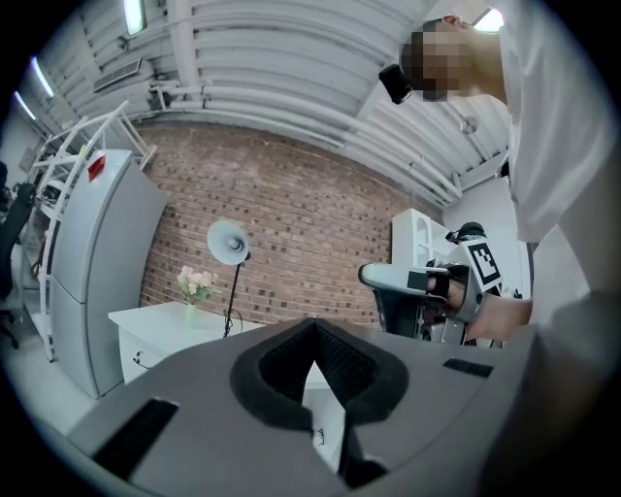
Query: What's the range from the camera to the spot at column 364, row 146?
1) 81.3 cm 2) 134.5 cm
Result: 2) 134.5 cm
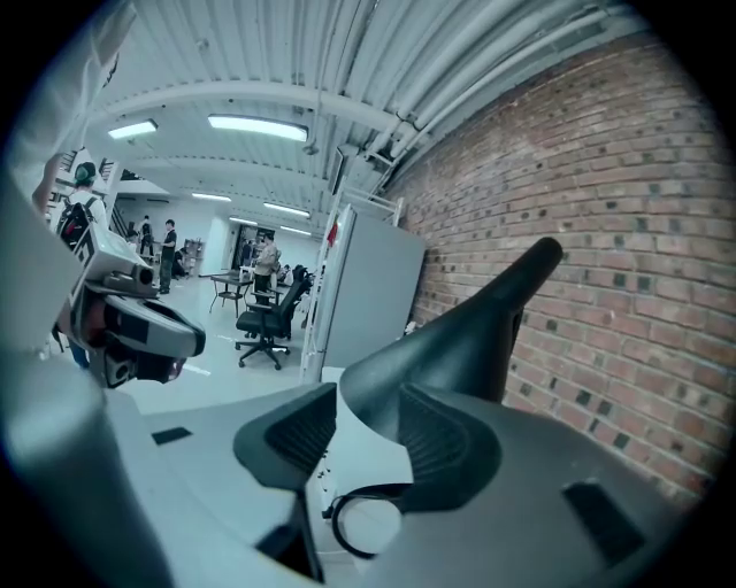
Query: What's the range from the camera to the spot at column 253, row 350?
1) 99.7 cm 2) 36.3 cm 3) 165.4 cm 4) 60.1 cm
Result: 3) 165.4 cm
